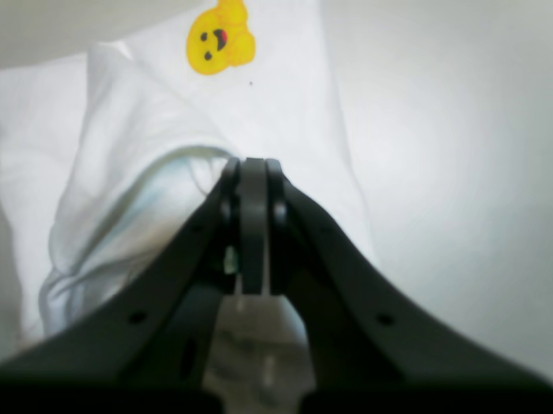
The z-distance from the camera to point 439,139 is 17.0 centimetres.
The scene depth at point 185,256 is 7.5 centimetres.
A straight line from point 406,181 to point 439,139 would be 2.8 centimetres long.
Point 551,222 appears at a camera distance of 16.9 centimetres.
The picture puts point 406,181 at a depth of 17.1 centimetres.
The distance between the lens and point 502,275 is 17.0 centimetres.
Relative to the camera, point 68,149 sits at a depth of 16.9 centimetres.
